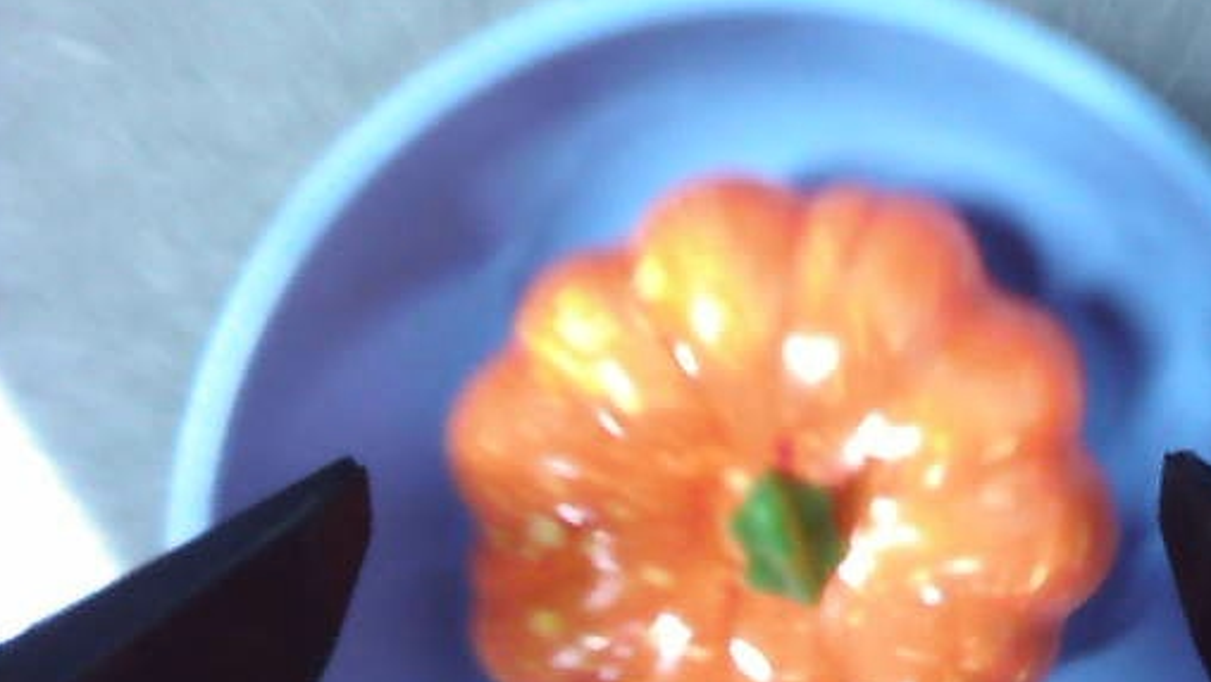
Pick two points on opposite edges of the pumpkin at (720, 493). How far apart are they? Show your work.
True size ≈ 7.4 cm
Edge pixels: (463, 493), (1107, 493)
Size in pixels = 1107 − 463 = 644 px
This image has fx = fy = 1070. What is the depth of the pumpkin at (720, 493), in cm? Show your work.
Depth = focal length × true size / size in pixels = 1070 × 7.4 / 644 = 12.3 cm
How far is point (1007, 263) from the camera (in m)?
0.159
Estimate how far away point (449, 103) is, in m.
0.124
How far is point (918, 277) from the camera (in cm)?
11.9
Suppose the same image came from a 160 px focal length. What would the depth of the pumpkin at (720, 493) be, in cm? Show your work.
Depth = focal length × true size / size in pixels = 160 × 7.4 / 644 = 1.8 cm
